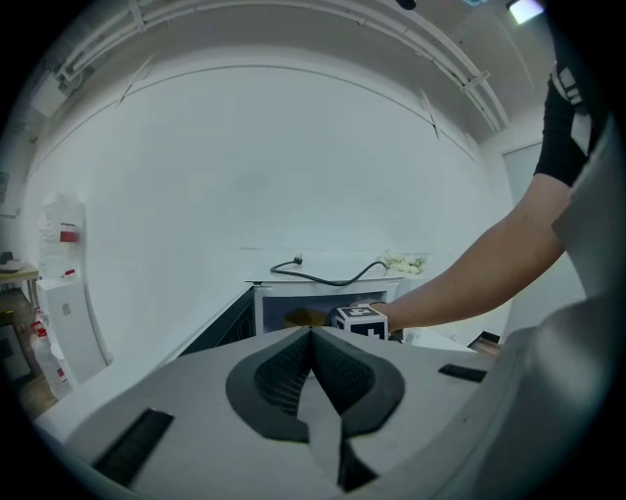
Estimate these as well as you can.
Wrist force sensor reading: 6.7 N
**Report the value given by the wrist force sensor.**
6.7 N

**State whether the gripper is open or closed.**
Closed at the tips

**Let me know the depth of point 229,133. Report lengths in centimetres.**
55.2 centimetres from the camera.

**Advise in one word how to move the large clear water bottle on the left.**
Carefully

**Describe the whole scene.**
A wrist-level fisheye view shows a dark gripper in front of a white-walled room, with a box-like appliance that has a dark cable lying on top. A person's bare arm in a dark sleeve reaches in from the right, near a cube with black-and-white markers. On the left stands a white water dispenser with a large clear bottle on top.

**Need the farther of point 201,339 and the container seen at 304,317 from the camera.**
The container seen at 304,317, by depth.

